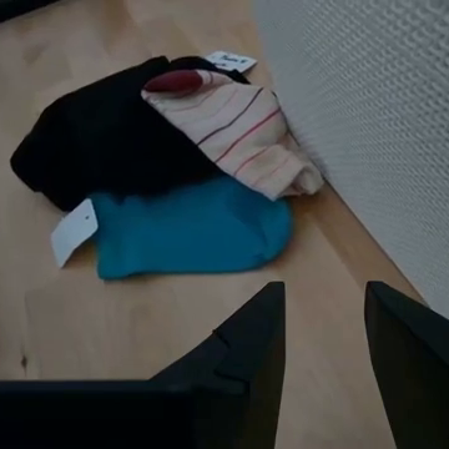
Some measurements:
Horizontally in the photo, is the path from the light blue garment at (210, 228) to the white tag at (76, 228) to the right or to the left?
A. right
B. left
B.
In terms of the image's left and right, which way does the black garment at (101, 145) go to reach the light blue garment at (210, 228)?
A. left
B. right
B.
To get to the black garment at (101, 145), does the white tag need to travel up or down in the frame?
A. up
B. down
A.
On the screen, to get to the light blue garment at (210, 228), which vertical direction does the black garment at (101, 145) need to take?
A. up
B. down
B.
